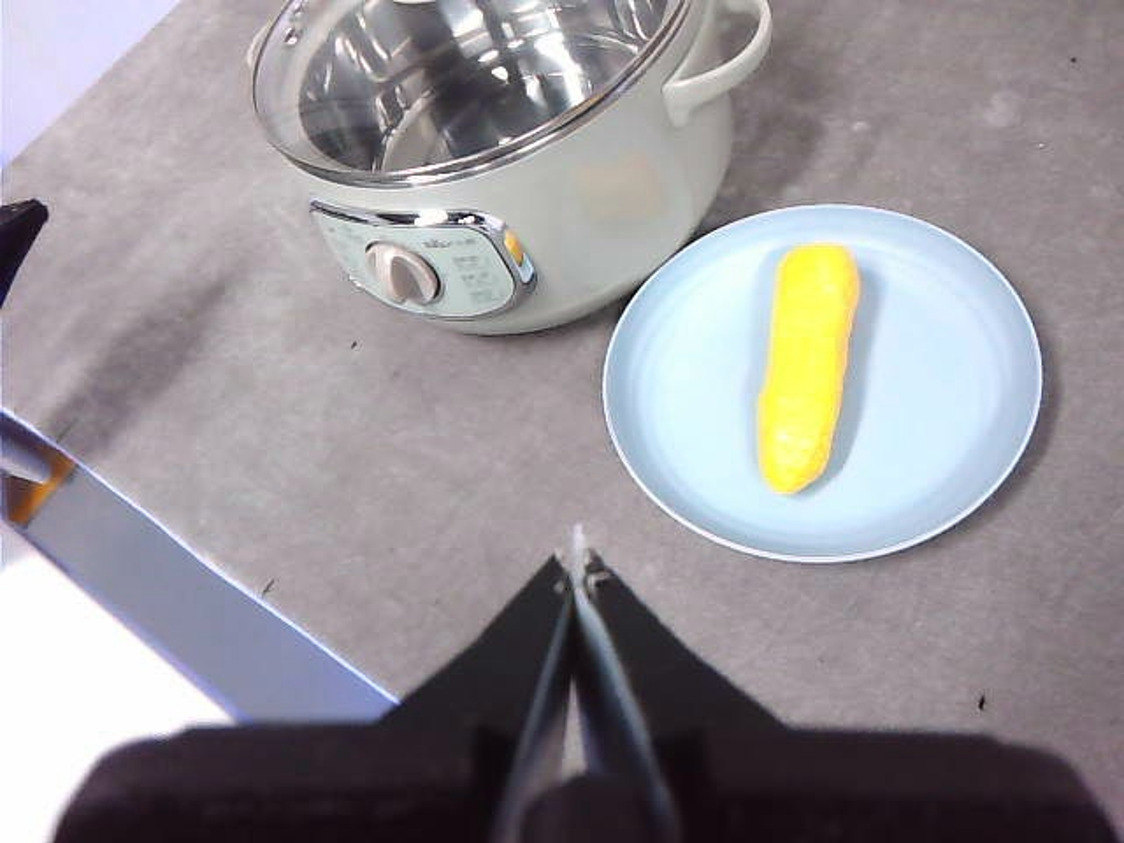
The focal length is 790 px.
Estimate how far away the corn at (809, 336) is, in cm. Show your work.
True span ≈ 12.6 cm
Opposite edges: (787, 494), (823, 244)
Apparent span = √((823 - 787)² + (494 - 244)²) = 253 px
Depth = focal length · true span / apparent span = 790 · 12.6 / 253 = 39.3 cm
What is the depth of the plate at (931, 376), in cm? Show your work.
True span ≈ 19.9 cm
Opposite edges: (603, 384), (1042, 384)
Apparent span = 1042 - 603 = 439 px
Depth = focal length · true span / apparent span = 790 · 19.9 / 439 = 35.8 cm
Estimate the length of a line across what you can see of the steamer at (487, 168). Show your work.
True span ≈ 22.2 cm
Opposite edges: (295, 168), (726, 168)
Apparent span = 726 - 295 = 431 px
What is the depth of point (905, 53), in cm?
49.3
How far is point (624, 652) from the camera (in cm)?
9.5
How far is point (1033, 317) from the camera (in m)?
0.39
